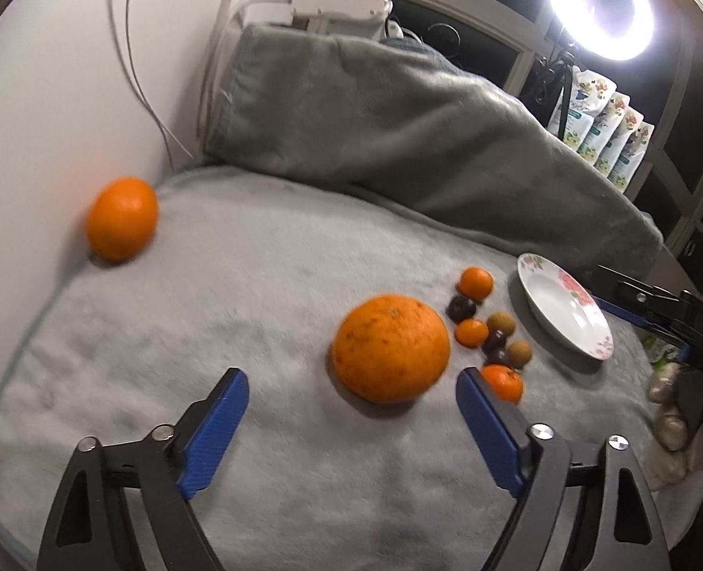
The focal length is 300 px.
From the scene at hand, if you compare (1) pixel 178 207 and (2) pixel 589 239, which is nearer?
(1) pixel 178 207

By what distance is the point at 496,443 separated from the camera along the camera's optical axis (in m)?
0.07

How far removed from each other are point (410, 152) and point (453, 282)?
0.529 feet

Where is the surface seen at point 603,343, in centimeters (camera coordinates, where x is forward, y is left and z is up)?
(27.8, -32.9, -7.4)

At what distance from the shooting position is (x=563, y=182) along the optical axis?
0.33m

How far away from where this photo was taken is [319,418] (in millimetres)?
158

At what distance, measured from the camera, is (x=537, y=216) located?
37.2cm

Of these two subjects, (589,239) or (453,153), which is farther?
(589,239)

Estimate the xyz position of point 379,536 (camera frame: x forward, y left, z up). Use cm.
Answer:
(11.3, -1.4, -13.0)

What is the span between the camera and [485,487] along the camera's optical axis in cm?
14.4

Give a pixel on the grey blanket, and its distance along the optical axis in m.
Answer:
[214, 307], 0.193 m

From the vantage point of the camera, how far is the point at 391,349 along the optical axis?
154 mm

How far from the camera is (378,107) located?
0.30 meters

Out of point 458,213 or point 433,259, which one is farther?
point 458,213

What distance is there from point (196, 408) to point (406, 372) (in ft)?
0.35

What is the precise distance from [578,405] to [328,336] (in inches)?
10.24

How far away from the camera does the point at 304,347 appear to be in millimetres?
193

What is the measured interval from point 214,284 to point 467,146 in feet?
1.06
